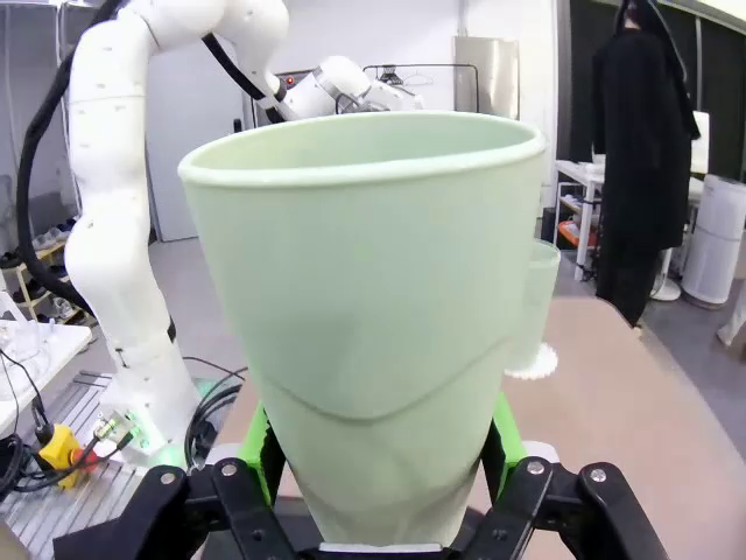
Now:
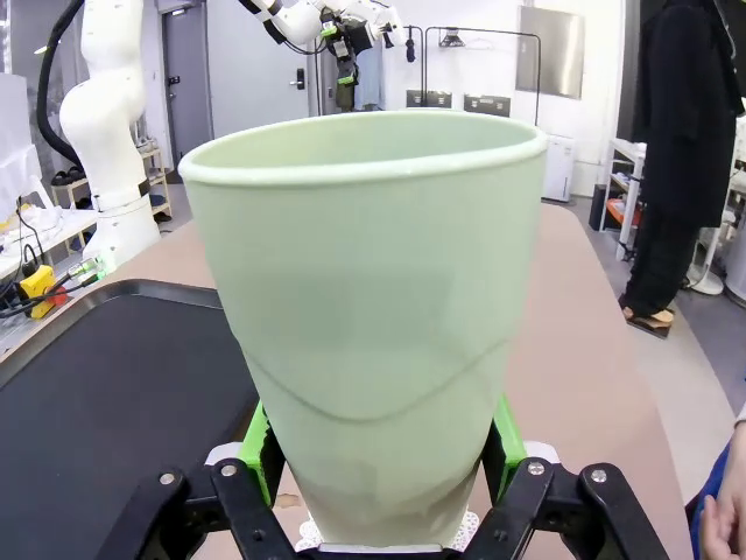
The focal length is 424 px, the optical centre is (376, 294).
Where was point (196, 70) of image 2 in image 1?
hidden
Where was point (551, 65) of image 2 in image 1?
[489, 94]
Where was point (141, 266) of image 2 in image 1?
hidden
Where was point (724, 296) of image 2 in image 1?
[683, 300]
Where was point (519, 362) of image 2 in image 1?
[664, 499]
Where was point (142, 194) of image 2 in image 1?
[172, 339]
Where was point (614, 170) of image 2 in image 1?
[563, 193]
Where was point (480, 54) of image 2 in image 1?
[419, 89]
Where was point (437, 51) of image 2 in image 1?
[379, 91]
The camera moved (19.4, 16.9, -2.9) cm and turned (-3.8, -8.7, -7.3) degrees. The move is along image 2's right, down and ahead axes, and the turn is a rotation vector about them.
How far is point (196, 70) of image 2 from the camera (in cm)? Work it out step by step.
Match in image 1: hidden, so can't triangulate
Estimated depth ~ 396.7 cm
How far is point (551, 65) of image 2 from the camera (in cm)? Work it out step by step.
Match in image 1: (489, 94)
Lens distortion: too large to triangulate
Estimated depth ~ 309.3 cm
